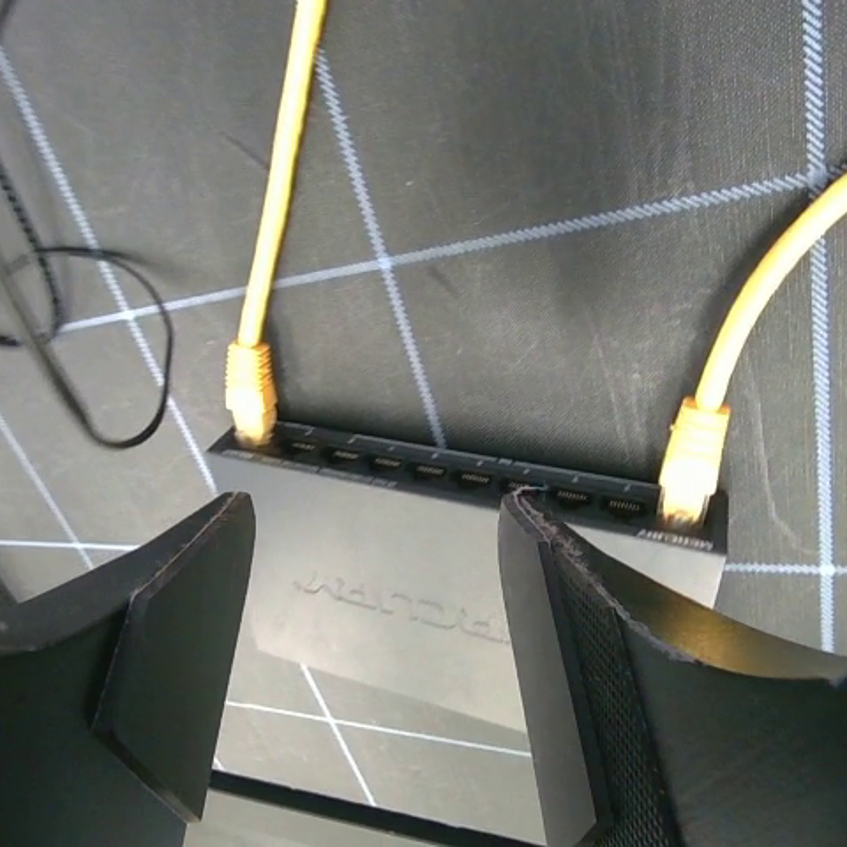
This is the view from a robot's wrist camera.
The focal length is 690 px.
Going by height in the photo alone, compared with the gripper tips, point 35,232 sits higher.
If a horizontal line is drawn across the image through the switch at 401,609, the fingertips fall above it.
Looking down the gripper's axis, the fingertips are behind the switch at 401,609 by 2 cm.
